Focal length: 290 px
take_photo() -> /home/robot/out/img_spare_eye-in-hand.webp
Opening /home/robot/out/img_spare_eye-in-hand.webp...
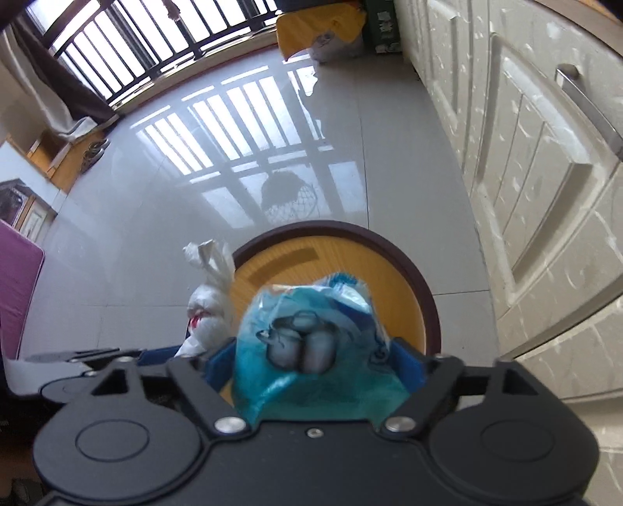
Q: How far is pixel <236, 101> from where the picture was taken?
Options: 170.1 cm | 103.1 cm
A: 103.1 cm
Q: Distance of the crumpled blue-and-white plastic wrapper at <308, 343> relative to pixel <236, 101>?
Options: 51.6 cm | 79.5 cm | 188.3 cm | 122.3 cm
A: 122.3 cm
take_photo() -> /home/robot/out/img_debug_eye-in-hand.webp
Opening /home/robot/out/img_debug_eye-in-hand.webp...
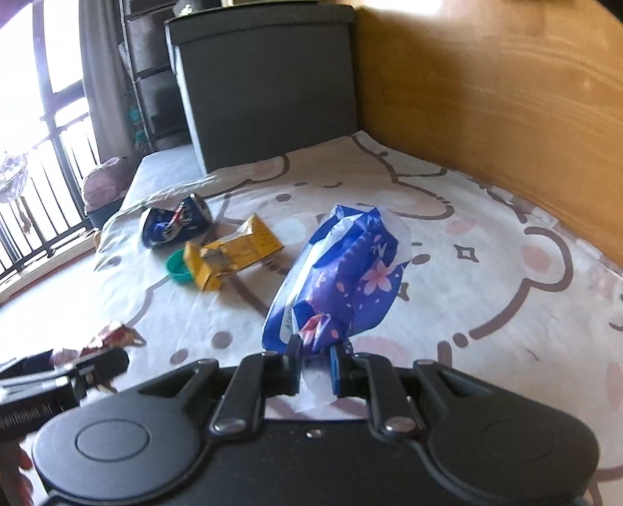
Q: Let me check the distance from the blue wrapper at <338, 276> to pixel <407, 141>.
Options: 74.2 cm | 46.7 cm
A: 46.7 cm
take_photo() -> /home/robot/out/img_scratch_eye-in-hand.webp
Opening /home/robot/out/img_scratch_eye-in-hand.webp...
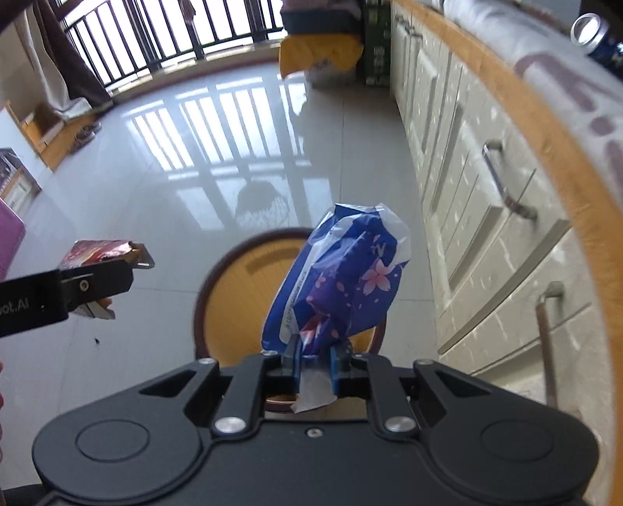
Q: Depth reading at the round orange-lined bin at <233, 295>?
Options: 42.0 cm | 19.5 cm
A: 42.0 cm
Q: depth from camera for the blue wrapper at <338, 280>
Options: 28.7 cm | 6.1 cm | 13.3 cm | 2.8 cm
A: 13.3 cm
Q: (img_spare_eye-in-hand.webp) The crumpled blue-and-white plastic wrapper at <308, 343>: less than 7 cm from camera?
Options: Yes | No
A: No
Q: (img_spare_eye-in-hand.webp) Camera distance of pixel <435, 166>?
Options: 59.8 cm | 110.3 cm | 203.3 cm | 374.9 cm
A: 59.8 cm
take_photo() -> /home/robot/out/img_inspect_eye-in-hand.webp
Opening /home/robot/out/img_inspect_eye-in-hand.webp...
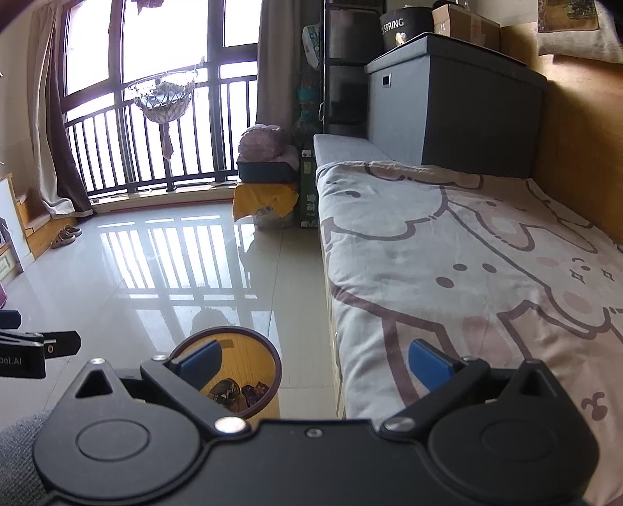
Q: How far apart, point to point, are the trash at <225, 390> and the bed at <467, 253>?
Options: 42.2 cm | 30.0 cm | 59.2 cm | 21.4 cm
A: 59.2 cm
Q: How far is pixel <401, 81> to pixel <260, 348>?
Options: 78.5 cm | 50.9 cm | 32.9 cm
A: 78.5 cm
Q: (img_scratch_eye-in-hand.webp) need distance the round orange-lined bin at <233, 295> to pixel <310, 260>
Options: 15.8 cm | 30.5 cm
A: 30.5 cm
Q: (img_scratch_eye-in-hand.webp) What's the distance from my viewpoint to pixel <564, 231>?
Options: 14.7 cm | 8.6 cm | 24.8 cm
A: 14.7 cm
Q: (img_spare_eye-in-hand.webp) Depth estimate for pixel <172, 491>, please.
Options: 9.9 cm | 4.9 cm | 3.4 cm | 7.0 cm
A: 3.4 cm
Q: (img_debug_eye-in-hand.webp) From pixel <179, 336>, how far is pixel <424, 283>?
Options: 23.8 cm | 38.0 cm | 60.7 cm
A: 23.8 cm
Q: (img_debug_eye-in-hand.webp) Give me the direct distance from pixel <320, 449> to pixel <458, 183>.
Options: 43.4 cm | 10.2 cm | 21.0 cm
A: 43.4 cm
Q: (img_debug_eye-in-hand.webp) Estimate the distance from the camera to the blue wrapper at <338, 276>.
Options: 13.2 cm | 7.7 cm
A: 13.2 cm
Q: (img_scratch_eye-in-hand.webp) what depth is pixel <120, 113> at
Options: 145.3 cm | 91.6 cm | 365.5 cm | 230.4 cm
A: 145.3 cm
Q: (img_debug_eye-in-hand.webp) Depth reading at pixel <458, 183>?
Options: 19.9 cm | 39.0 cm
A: 39.0 cm
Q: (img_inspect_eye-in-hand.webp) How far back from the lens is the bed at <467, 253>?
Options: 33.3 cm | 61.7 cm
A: 33.3 cm
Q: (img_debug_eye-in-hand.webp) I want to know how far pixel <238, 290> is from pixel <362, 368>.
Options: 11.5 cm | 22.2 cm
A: 22.2 cm
